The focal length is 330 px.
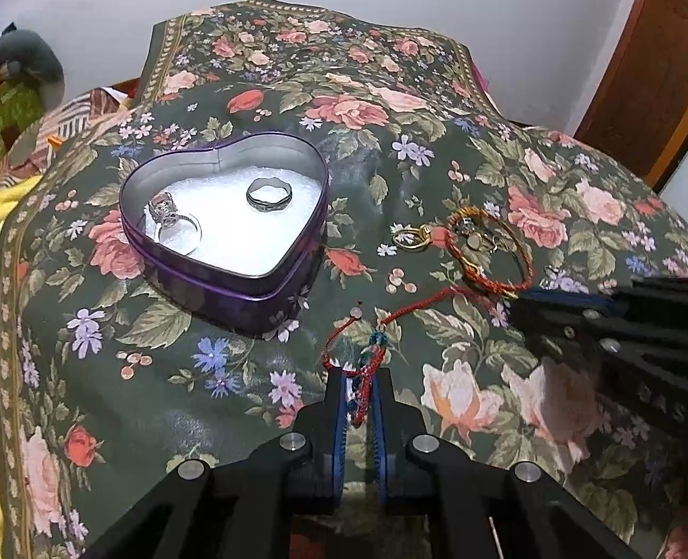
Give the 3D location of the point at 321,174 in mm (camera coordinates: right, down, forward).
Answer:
(-11, -50, 151)

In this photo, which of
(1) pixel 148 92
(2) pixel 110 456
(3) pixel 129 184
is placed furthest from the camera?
(1) pixel 148 92

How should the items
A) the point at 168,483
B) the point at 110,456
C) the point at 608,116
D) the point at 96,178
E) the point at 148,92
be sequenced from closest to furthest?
the point at 168,483 → the point at 110,456 → the point at 96,178 → the point at 148,92 → the point at 608,116

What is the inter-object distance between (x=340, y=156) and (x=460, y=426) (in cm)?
16.4

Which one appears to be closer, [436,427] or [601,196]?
[436,427]

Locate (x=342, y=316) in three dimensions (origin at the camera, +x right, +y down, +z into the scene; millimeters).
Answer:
(-1, 16, 139)

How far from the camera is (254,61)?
0.49 metres

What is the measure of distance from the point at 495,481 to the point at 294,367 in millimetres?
82

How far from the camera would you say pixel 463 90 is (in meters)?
0.64

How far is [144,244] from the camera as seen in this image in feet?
0.37

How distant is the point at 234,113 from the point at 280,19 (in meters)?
0.57

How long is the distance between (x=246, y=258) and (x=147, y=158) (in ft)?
0.48

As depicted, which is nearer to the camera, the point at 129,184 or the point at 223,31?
the point at 129,184

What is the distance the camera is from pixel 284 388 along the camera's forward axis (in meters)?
0.11

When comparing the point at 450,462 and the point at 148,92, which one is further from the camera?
the point at 148,92

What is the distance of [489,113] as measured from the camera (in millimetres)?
618

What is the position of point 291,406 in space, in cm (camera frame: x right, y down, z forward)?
(-1.9, 4.5, 11.0)

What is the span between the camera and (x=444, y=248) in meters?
0.18

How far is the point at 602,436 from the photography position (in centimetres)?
10.9

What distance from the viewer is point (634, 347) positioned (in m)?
0.08

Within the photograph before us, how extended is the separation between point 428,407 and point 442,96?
0.66m

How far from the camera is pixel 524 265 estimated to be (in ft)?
0.60

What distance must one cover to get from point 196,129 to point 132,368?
0.586 feet
